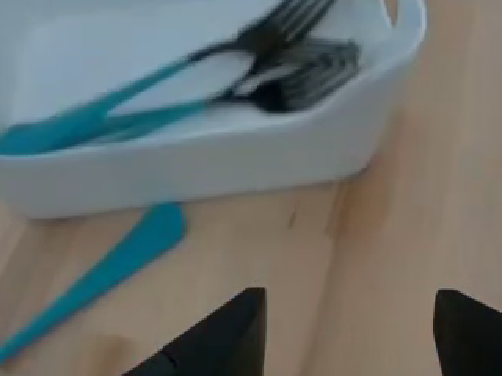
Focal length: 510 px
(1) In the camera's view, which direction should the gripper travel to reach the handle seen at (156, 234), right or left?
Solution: Left
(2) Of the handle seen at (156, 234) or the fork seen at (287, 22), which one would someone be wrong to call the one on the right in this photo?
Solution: The handle
